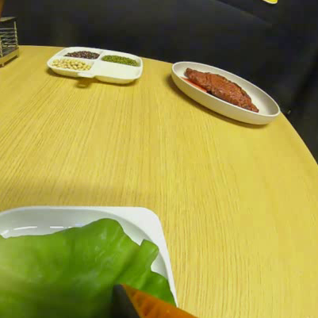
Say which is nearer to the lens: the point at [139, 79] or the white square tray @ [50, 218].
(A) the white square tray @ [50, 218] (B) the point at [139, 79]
(A) the white square tray @ [50, 218]
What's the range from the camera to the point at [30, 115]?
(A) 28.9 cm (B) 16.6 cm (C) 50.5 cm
(A) 28.9 cm
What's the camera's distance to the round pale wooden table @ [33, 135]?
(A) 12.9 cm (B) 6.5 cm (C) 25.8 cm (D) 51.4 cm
(C) 25.8 cm
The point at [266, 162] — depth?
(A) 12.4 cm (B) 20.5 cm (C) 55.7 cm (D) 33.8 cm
(D) 33.8 cm
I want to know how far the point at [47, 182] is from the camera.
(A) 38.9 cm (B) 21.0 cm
(B) 21.0 cm
